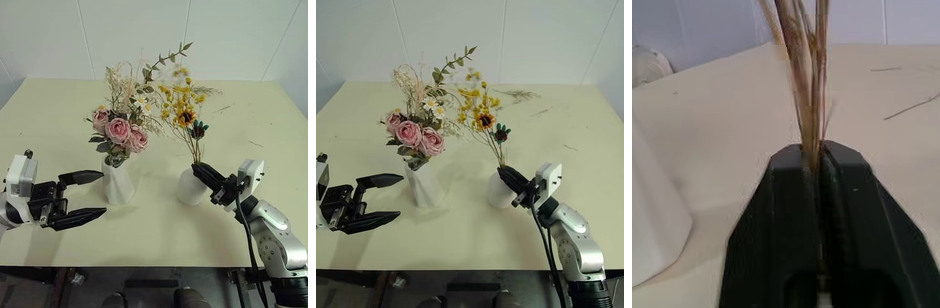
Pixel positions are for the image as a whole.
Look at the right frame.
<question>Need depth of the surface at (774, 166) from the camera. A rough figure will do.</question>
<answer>Approximately 8 centimetres</answer>
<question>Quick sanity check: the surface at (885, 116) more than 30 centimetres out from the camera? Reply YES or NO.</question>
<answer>YES</answer>
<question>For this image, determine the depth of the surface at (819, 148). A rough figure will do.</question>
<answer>Approximately 9 centimetres</answer>
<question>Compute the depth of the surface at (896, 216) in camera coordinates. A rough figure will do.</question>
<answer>Approximately 7 centimetres</answer>
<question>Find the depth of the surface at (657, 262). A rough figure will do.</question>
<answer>Approximately 23 centimetres</answer>
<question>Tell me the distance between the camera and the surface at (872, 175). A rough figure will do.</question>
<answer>Approximately 8 centimetres</answer>
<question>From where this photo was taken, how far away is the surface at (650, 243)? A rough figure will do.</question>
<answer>Approximately 23 centimetres</answer>
